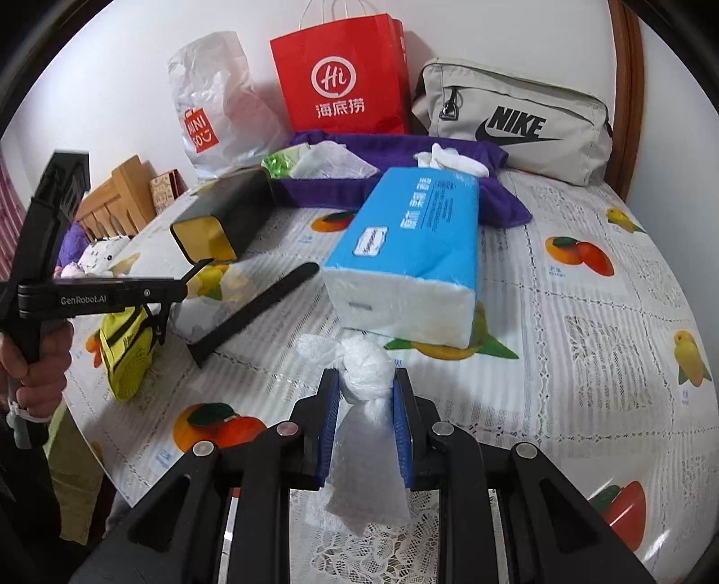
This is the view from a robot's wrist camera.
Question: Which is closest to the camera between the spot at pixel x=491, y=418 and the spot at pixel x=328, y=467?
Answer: Going with the spot at pixel x=328, y=467.

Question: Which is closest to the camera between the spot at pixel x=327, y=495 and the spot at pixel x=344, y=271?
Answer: Going with the spot at pixel x=327, y=495.

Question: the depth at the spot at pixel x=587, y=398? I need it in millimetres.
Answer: It's 126mm away.

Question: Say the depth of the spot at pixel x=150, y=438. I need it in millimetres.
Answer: It's roughly 142mm from the lens.

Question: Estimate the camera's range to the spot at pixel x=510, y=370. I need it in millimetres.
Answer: Depth: 152mm.

